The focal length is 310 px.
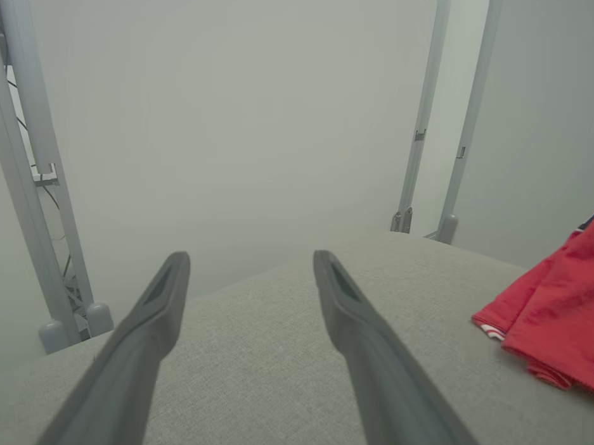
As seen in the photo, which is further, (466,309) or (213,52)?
(213,52)

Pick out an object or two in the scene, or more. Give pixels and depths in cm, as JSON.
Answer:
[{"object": "garment", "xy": [587, 300], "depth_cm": 28.1}]

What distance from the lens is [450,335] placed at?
31.8 centimetres

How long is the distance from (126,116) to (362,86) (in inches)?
22.78

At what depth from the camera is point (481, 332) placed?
326 mm

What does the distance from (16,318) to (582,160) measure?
48.22 inches

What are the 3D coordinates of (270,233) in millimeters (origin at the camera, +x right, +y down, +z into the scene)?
(-66, 27, 764)

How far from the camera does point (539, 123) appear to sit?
85.2 centimetres

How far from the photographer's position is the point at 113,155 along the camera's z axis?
47.8 centimetres

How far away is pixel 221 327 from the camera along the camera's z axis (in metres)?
0.313

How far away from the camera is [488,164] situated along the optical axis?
0.957 metres

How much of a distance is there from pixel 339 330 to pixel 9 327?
0.604 m

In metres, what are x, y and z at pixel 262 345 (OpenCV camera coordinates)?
(-0.032, 0.117, 0.288)

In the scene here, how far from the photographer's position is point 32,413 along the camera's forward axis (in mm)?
203

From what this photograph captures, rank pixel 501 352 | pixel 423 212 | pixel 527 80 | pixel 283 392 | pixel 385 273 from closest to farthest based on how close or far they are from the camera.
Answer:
pixel 283 392 < pixel 501 352 < pixel 385 273 < pixel 527 80 < pixel 423 212

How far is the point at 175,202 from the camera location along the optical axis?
576 millimetres

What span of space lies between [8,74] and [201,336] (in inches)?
16.75

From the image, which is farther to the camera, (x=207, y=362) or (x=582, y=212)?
(x=582, y=212)
